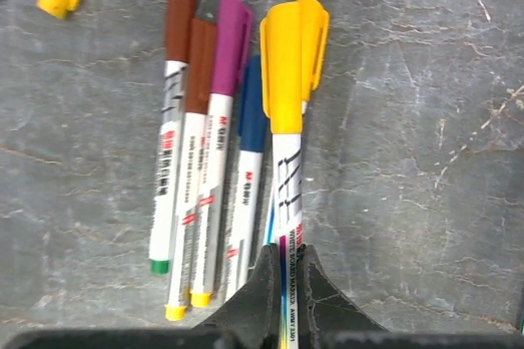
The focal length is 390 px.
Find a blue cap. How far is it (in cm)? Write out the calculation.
Location: (252, 120)
Edge pixels: (253, 56), (253, 150)
Size in pixels = 150 - 56 = 94 px
True size ≈ 4.0 cm
Depth = focal length * true size / size in pixels = 390 * 4.0 / 94 = 16.6 cm
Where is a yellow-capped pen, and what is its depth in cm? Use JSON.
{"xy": [282, 23], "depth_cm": 12.5}
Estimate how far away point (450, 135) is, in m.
0.169
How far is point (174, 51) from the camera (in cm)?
17.2
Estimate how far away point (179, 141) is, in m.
0.179
